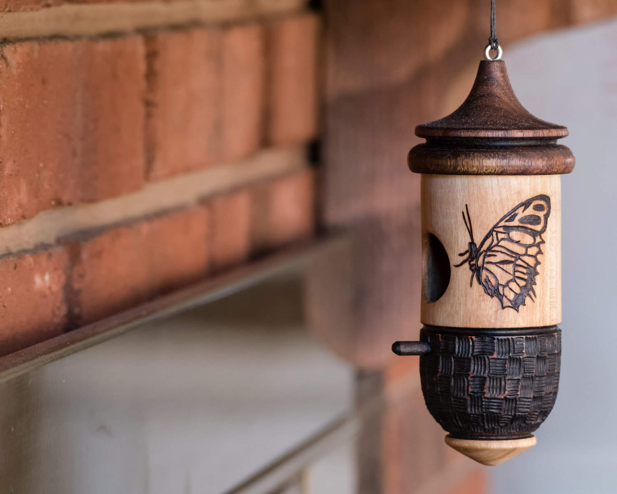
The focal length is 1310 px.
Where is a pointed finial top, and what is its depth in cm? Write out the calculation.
Position in the image: (491, 111)
Edge pixels: (416, 127), (564, 126)
Apparent size = sqrt((564 - 416)^2 + (127 - 126)^2) = 148 px
Physical size: about 6.6 cm
Depth = focal length * physical size / apparent size = 1310 * 6.6 / 148 = 58.4 cm
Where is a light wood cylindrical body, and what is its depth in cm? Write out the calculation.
Position in the image: (497, 250)
Edge pixels: (485, 175), (502, 326)
Apparent size = sqrt((502 - 485)^2 + (326 - 175)^2) = 152 px
Physical size: about 6.8 cm
Depth = focal length * physical size / apparent size = 1310 * 6.8 / 152 = 58.6 cm
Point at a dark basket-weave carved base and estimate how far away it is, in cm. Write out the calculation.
Position in the image: (490, 380)
Edge pixels: (421, 382), (558, 376)
Apparent size = sqrt((558 - 421)^2 + (382 - 376)^2) = 137 px
Physical size: about 6.2 cm
Depth = focal length * physical size / apparent size = 1310 * 6.2 / 137 = 59.3 cm
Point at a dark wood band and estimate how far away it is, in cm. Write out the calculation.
Position in the image: (490, 159)
Edge pixels: (407, 158), (574, 159)
Apparent size = sqrt((574 - 407)^2 + (159 - 158)^2) = 167 px
Physical size: about 7.3 cm
Depth = focal length * physical size / apparent size = 1310 * 7.3 / 167 = 57.3 cm
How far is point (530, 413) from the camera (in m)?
0.600
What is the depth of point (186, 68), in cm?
72.9
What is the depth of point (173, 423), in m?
0.662
